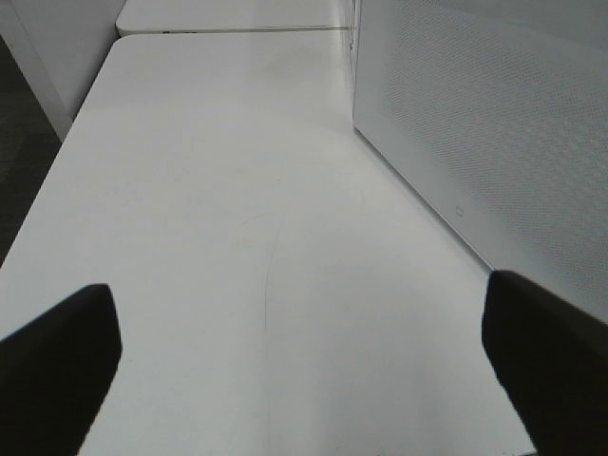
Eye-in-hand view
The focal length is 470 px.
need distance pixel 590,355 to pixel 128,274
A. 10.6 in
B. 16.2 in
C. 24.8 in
B
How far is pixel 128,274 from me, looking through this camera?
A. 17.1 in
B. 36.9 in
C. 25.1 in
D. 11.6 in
A
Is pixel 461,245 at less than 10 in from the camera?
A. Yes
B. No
B
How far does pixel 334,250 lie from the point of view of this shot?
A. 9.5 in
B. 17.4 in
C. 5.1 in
B
